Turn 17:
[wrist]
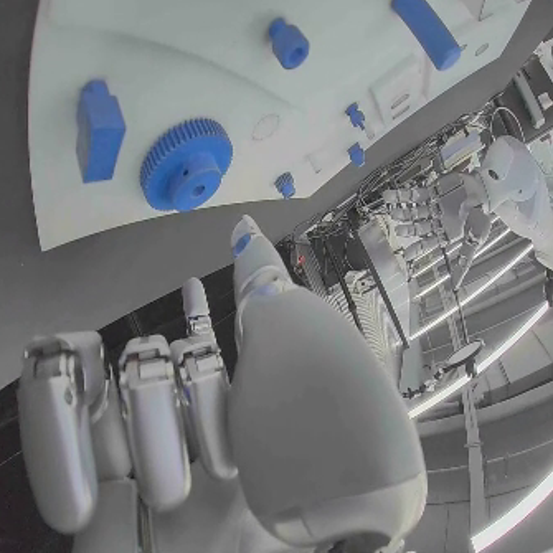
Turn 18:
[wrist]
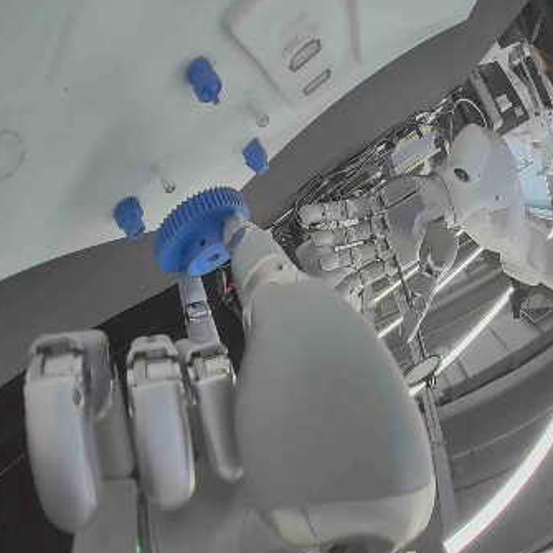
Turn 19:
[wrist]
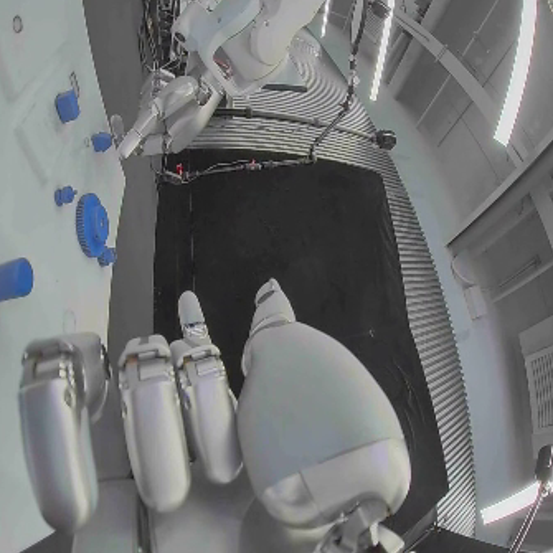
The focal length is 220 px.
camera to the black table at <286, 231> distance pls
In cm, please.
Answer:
104.9 centimeters
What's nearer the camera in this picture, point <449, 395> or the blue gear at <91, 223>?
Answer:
the blue gear at <91, 223>
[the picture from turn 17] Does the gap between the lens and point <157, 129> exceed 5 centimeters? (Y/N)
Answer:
Y
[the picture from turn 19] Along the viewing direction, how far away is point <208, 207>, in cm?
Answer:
94.5 centimeters
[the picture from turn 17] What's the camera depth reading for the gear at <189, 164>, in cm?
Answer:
11.2 centimeters
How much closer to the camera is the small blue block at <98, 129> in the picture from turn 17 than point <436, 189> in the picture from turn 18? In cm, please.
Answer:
16.6 centimeters
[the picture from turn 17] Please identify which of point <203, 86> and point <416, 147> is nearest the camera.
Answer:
point <203, 86>
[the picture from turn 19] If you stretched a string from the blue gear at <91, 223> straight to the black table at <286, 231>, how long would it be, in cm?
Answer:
89.9 centimeters
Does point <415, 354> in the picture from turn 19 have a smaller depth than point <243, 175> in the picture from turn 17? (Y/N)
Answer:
N
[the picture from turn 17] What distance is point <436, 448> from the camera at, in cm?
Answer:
232.6 centimeters
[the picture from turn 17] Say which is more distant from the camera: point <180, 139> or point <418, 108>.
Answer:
point <418, 108>
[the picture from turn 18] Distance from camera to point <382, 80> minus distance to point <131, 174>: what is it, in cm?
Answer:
10.1 centimeters
